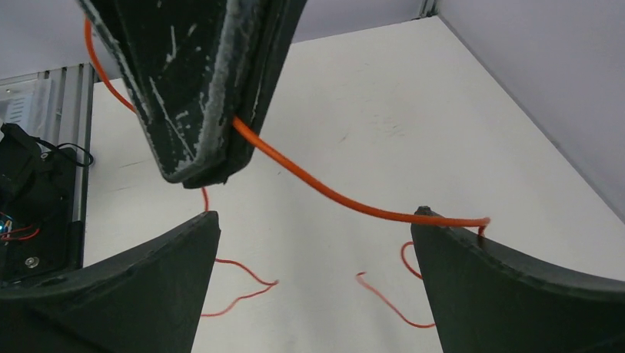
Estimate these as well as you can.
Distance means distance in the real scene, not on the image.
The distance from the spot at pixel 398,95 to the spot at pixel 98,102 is 53.5cm.
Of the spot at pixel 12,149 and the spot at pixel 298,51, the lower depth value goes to the spot at pixel 12,149.
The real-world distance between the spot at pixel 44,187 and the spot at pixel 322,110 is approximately 41.4cm.
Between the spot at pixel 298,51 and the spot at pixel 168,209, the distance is 39.5cm.
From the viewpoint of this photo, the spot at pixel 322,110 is 57.4cm away.
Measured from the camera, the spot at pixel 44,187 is 43.7cm away.
